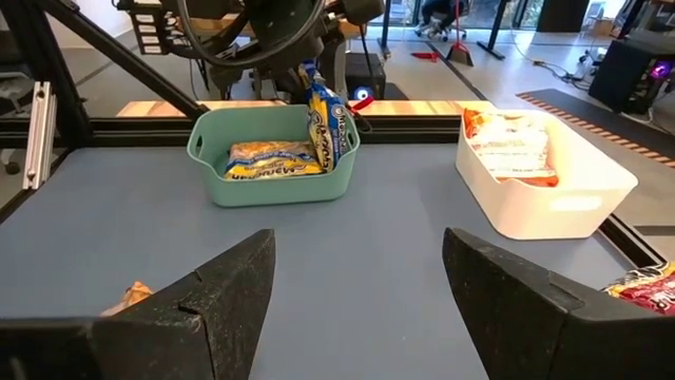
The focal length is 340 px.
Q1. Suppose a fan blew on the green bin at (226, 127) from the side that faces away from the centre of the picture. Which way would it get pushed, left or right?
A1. Right.

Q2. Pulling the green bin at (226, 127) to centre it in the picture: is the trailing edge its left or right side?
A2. Left.

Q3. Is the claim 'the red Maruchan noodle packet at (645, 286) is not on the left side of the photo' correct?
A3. Yes.

